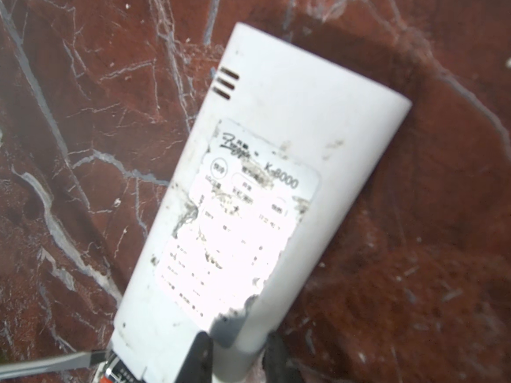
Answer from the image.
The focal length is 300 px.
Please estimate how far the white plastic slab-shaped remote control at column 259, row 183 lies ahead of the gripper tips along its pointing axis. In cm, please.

about 1.4 centimetres

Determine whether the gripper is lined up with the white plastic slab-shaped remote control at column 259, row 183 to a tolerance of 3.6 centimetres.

nope

